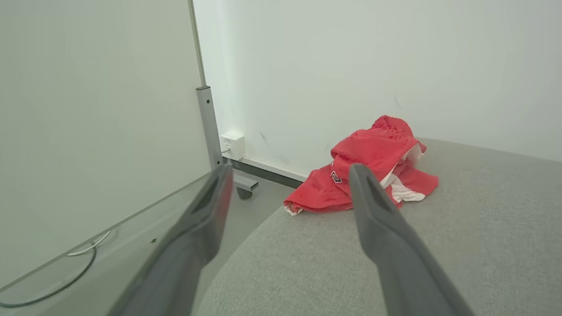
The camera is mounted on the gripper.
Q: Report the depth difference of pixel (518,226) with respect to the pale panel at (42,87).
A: around -29.7 cm
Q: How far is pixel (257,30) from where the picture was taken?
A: around 85.9 cm
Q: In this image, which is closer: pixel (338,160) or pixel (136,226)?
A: pixel (338,160)
